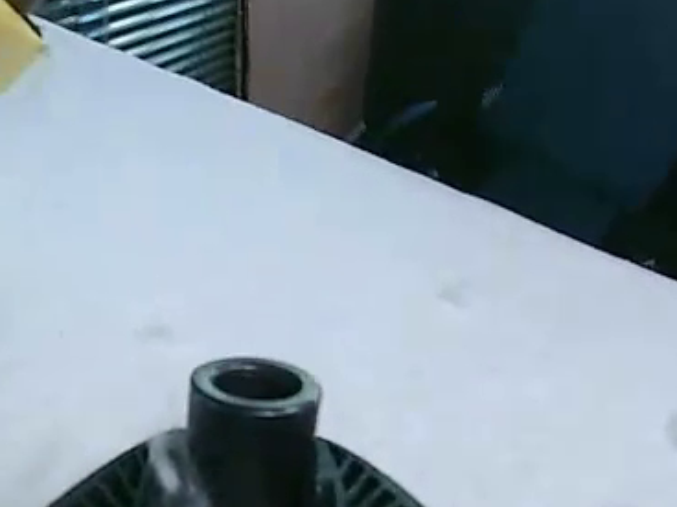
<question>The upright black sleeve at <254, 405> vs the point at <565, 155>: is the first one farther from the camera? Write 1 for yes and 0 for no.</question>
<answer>0</answer>
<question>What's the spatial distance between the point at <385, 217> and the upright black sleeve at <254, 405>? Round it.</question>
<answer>14 in</answer>
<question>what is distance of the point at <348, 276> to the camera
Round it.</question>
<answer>16 in</answer>
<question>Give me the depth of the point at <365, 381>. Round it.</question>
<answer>14 in</answer>
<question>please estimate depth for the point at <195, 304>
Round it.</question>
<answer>14 in</answer>
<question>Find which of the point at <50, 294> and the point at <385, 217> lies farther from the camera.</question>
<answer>the point at <385, 217></answer>
